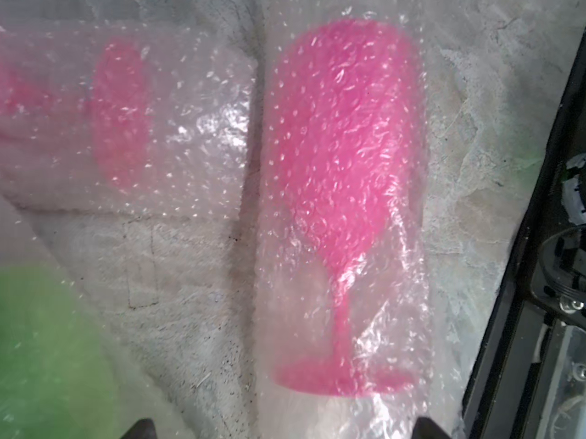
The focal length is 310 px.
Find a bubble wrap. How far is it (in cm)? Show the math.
Location: (336, 109)
Opposite edges: (258, 247), (422, 247)
Span in the image = 422 - 258 = 164 px
Real span ≈ 8.7 cm
Depth = focal length × real span / span in the image = 310 × 8.7 / 164 = 16.4 cm
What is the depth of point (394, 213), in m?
0.153
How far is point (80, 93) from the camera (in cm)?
15.5
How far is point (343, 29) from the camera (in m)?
0.157
